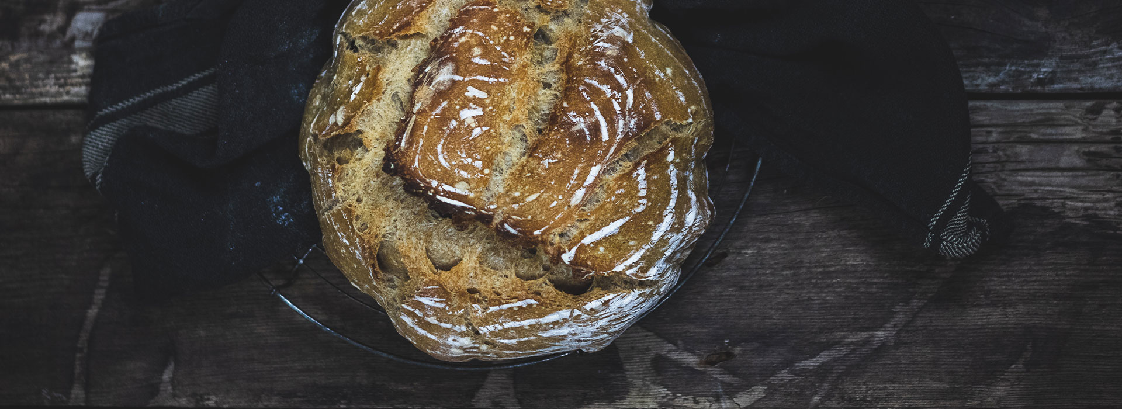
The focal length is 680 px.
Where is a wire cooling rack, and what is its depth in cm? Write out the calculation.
Position in the image: (335, 284)
Opposite edges: (308, 319), (743, 207)
Size in pixels = sqrt((743 - 308)**2 + (319 - 207)**2) = 449 px
Actual size ~ 26.0 cm
Distance = focal length * actual size / size in pixels = 680 * 26.0 / 449 = 39.4 cm
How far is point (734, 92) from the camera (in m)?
0.335
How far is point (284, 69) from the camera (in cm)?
33.6
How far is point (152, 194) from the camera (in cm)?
35.6
